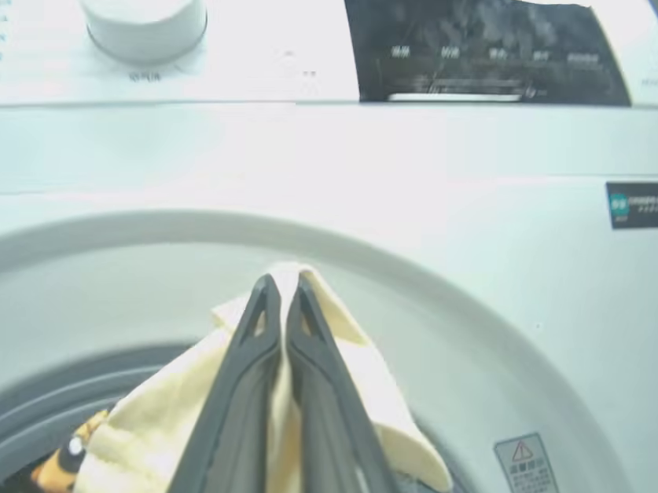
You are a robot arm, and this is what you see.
The z-distance from the camera to the spot at (x=101, y=171) is 169 mm.
Along the camera's viewing axis, the spot at (x=628, y=460) is 207 mm out.
Looking through the camera, the spot at (x=472, y=385) is about 212 mm away.
Looking through the camera, the spot at (x=631, y=403) is about 209 mm away.
As far as I can tell, the spot at (x=543, y=308) is 202 mm from the camera.
The image puts the spot at (x=582, y=432) at a depth of 212 mm.
The spot at (x=593, y=272) appears at a camera distance of 208 mm.
